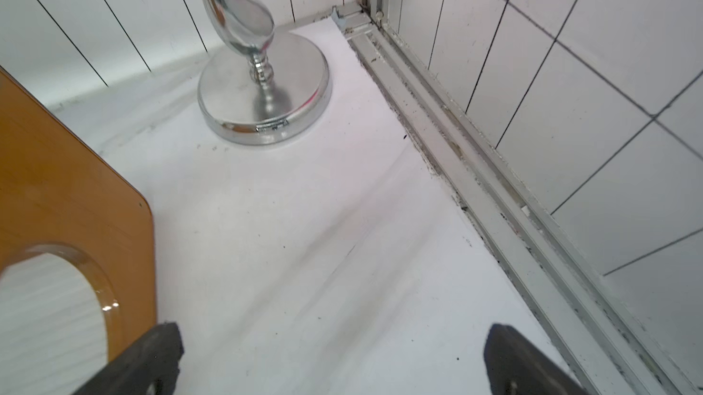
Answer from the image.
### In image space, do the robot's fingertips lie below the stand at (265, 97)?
yes

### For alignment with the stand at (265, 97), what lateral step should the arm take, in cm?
left 7.7

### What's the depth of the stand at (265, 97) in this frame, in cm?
33.6

